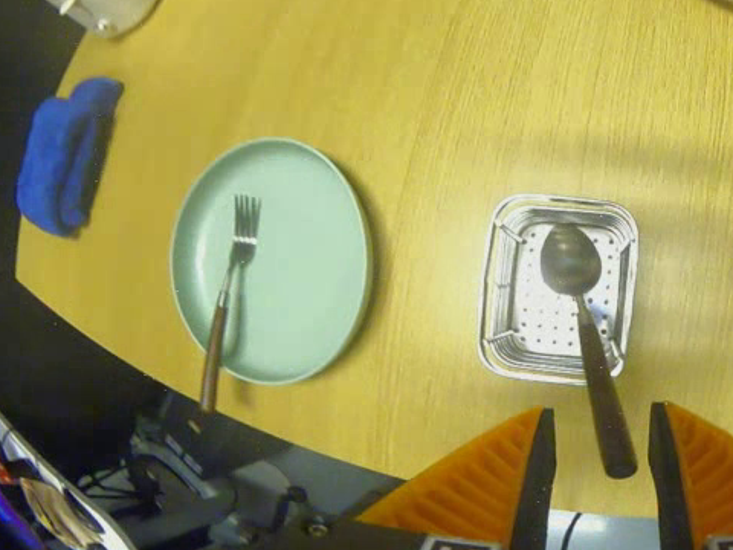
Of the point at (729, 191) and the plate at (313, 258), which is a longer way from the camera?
the plate at (313, 258)
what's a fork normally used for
It's used for picking up and eating food.
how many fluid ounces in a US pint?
There are 16 US fluid ounces in a US pint.
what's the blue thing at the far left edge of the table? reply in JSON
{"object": "folded blue cloth"}
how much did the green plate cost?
Can't tell from a photo.
